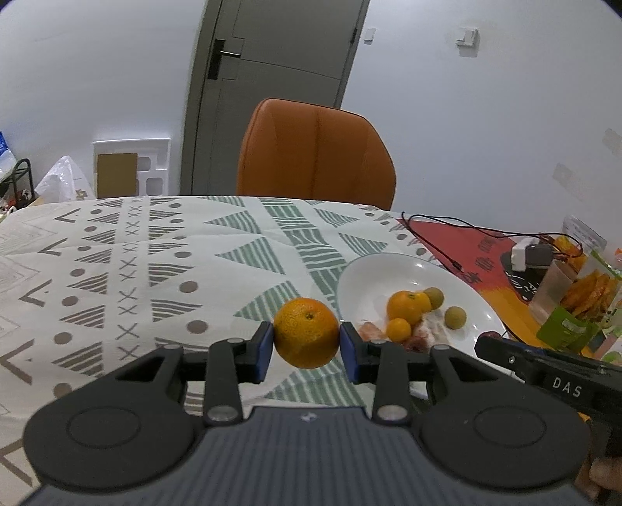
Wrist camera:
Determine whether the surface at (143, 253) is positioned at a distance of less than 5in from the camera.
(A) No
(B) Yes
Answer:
(A)
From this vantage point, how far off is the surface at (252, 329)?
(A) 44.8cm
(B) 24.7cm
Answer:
(B)
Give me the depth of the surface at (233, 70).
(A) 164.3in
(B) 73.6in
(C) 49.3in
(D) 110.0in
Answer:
(C)
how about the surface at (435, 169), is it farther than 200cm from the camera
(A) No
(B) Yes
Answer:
(A)
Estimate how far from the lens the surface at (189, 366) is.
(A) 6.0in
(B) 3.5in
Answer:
(B)
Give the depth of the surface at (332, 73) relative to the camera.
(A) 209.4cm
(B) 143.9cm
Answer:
(B)
